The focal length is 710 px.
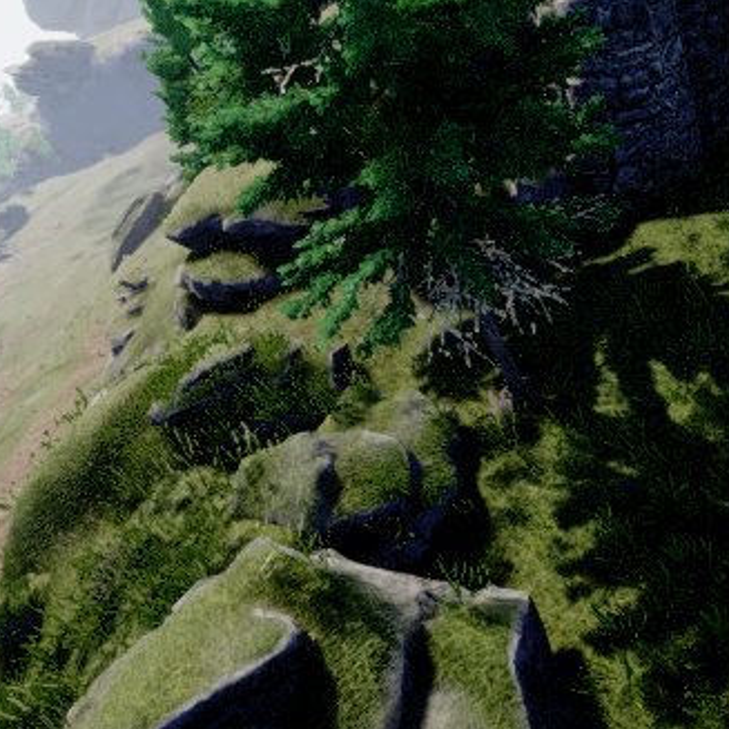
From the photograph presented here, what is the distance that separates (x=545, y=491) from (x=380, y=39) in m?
7.29

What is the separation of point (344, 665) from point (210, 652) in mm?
1605

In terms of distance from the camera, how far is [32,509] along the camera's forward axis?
17256 mm

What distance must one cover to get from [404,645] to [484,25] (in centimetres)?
723

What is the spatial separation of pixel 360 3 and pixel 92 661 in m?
11.1

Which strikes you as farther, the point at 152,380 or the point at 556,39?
the point at 152,380

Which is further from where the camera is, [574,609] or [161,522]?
[161,522]

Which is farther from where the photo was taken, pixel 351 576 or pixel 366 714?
pixel 351 576

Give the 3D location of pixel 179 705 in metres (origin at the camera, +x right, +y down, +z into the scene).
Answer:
(-1.94, 3.59, 8.71)

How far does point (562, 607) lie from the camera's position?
10.1 meters

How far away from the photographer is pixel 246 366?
16.7 m

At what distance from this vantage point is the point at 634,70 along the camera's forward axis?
544 inches

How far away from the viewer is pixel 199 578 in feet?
39.0

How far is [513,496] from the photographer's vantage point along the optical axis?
11.8 m

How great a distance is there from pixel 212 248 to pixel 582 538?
16.6m

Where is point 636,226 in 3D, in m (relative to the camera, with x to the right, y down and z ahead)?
(5.97, -3.04, 14.83)

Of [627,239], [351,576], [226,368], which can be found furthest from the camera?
[226,368]

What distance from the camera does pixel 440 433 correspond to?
13.0m

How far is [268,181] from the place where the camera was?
9.65 meters

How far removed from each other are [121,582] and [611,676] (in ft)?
28.8

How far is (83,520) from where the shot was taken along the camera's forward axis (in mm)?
16572

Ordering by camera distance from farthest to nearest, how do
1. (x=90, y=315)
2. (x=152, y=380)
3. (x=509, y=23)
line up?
(x=90, y=315) > (x=152, y=380) > (x=509, y=23)

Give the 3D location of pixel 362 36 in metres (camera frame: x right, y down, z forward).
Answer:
(-0.02, -3.56, 7.30)
